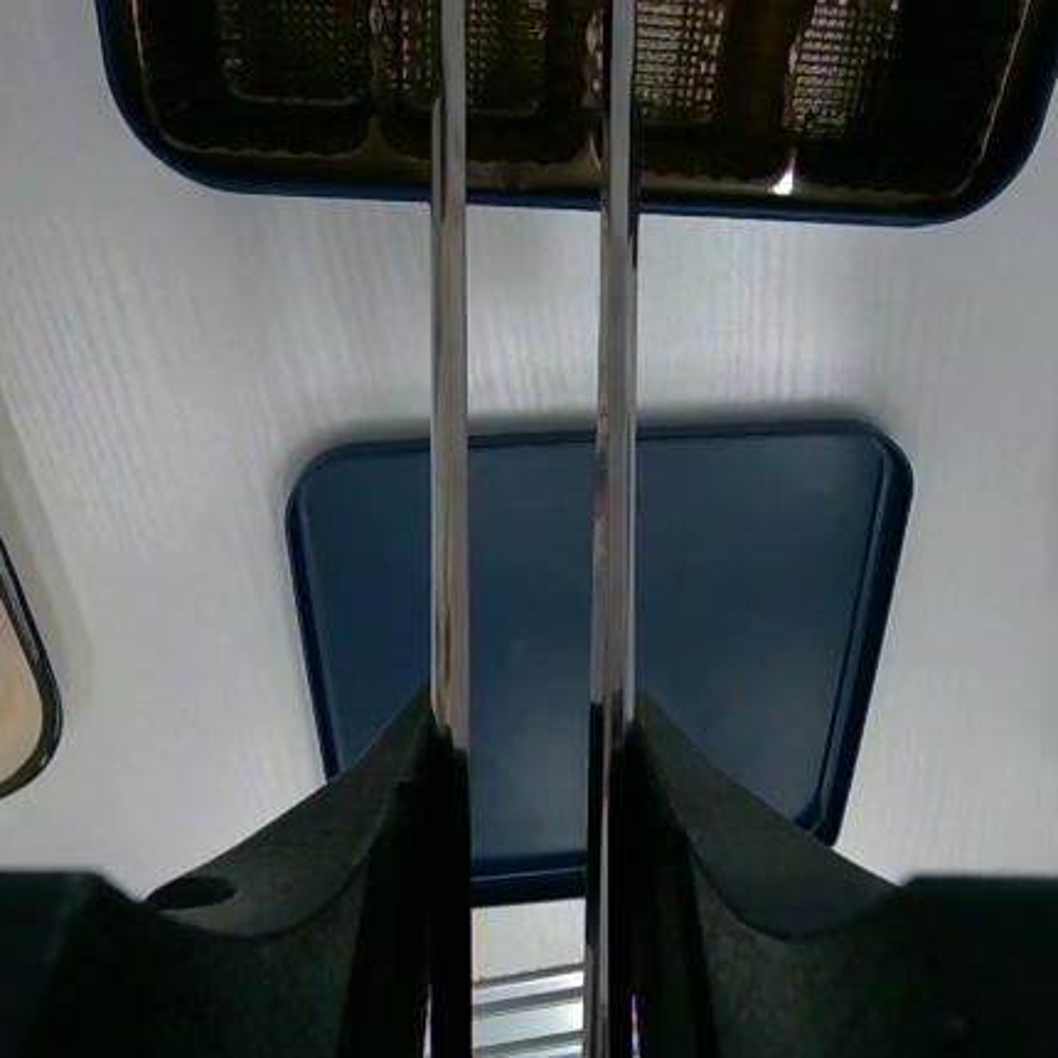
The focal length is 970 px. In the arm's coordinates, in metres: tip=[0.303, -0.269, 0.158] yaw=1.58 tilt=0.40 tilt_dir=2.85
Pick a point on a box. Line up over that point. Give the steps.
Box: pixel (918, 185)
Where the gripper would land: (470, 419)
Error right in the picture ≈ 0.097 m
Error up in the picture ≈ 0.066 m
Picture right, in the arm's axes = (cos(yaw), sin(yaw)) = (cos(1.58), sin(1.58)) = (-0.009, 1.000)
Picture up, in the arm's axes = (-sin(yaw), cos(yaw)) = (-1.000, -0.009)
Move = error right × picture right + error up × picture up = 0.097 × (-0.009, 1.000) + 0.066 × (-1.000, -0.009) = (-0.067, 0.096) m
Target = tip + move = (0.303, -0.269) + (-0.067, 0.096) = (0.236, -0.173) m
Length of the move = √((-0.067)² + 0.096²) = 0.117 m
Lined up to begin with (within 0.02 m)? 0.117 ≥ 0.02, so no
